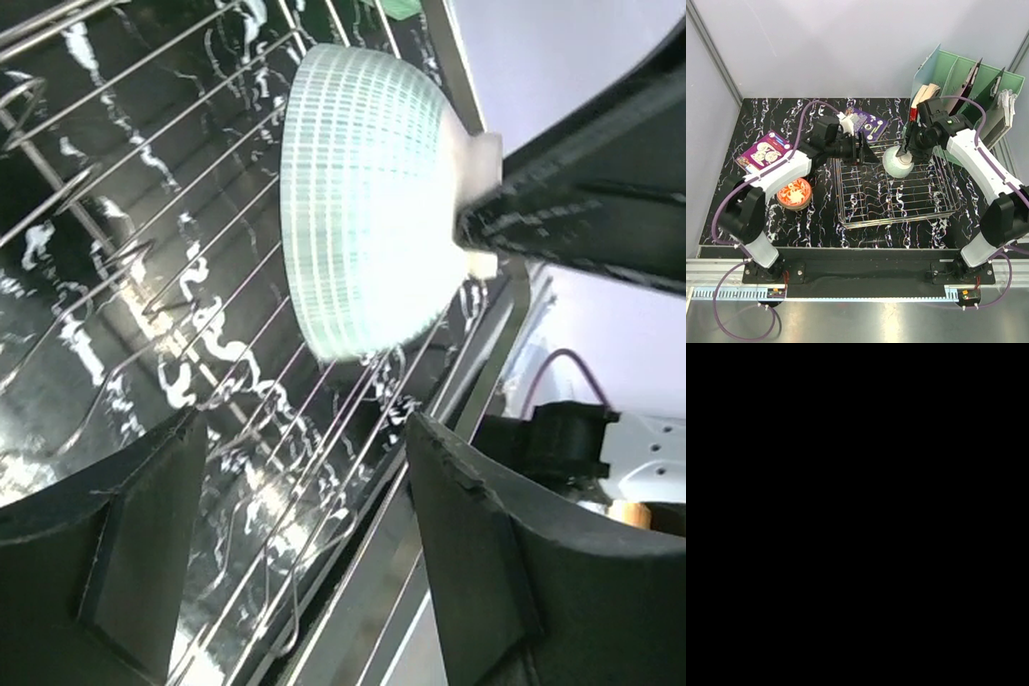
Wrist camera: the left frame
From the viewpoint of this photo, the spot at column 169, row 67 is 30.4 centimetres away.
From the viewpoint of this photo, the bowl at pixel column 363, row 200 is 15.7 centimetres away.
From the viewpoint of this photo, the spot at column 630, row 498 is 44.0 centimetres away.
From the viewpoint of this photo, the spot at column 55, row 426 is 26.1 centimetres away.
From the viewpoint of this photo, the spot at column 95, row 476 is 9.2 centimetres away.
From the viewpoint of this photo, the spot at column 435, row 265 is 17.2 centimetres away.
